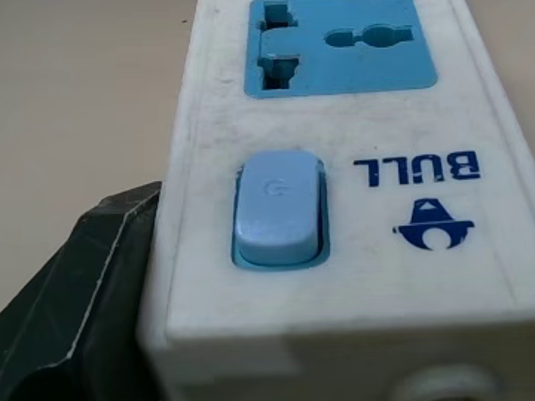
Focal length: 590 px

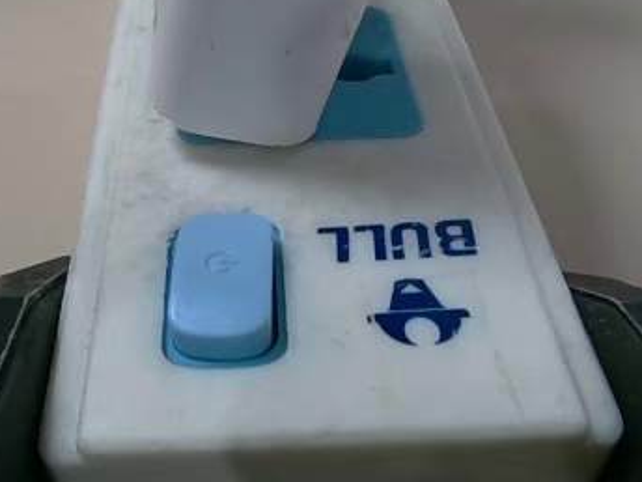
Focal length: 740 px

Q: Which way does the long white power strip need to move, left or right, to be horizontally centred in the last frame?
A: left
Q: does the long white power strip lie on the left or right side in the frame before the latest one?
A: right
